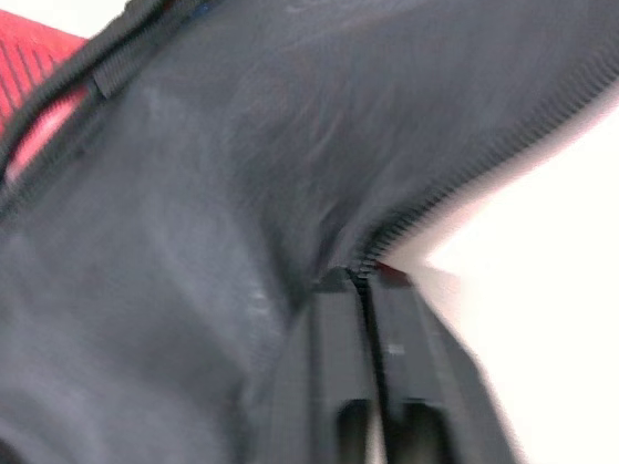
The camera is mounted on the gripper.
> I'd like the distance from the camera to the spot at pixel (402, 404). Use meters.
0.063
> I'm trying to figure out if the spot at pixel (539, 224) or the spot at pixel (468, 414) is closer to the camera. Which?
spot at pixel (468, 414)
> Let me know the depth of the spot at pixel (191, 264). Use meters.
0.114
> Estimate how far from the lens the spot at pixel (384, 414) is. Use meters.
0.066
> Report the depth value at the spot at pixel (346, 129). Use meters.
0.108
> Is the spot at pixel (353, 205) at less than 0.063 m from the camera? Reply YES or NO.
NO
> Estimate the true distance between the spot at pixel (346, 129) and the spot at pixel (402, 404). Use meters.
0.068
> What distance is there between the spot at pixel (191, 264) and the spot at pixel (353, 205)? Use meters.
0.045
